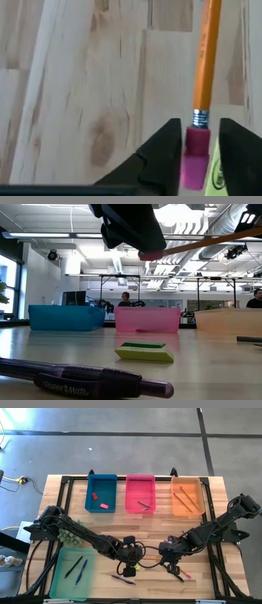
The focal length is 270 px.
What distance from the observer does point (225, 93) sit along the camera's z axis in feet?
0.711

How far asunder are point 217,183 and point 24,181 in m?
0.144

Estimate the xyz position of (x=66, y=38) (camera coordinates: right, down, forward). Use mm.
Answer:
(-54, -52, 246)

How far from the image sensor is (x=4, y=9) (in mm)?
259

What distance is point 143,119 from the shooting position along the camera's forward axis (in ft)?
0.725

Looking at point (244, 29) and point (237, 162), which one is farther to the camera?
point (244, 29)

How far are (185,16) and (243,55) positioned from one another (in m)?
0.063

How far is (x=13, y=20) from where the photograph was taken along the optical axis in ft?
0.839

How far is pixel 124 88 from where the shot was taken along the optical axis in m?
0.229

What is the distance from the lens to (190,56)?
228mm

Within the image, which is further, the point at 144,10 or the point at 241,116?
the point at 144,10

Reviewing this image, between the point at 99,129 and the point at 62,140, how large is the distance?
0.094 feet

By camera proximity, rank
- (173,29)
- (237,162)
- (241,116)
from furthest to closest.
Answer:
(173,29) > (241,116) > (237,162)

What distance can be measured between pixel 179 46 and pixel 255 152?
17.1 cm

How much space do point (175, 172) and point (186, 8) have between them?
0.651ft

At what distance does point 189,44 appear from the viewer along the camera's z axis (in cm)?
23.1

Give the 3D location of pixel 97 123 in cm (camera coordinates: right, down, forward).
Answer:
(-2.5, 2.0, 22.5)

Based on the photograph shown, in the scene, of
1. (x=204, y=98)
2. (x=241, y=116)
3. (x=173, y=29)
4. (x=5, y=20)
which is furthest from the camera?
(x=5, y=20)

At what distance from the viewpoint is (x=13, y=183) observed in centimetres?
22.3

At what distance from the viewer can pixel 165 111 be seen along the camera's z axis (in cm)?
22.0

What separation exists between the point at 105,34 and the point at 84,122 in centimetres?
7.7

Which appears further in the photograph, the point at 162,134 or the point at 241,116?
the point at 241,116

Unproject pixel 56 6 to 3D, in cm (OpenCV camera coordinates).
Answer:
(-6.5, -8.2, 25.4)
